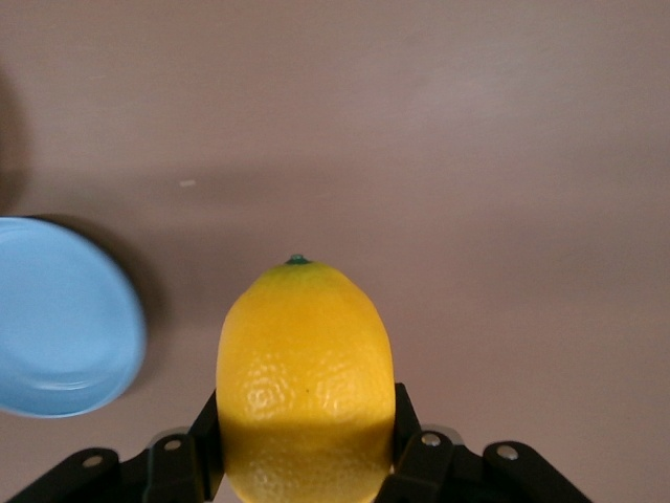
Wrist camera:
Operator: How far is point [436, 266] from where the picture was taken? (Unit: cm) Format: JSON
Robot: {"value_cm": 37.3}
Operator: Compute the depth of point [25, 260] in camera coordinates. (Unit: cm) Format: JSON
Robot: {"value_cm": 36.1}
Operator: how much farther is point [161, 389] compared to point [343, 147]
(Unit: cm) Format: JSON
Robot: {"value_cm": 6.9}
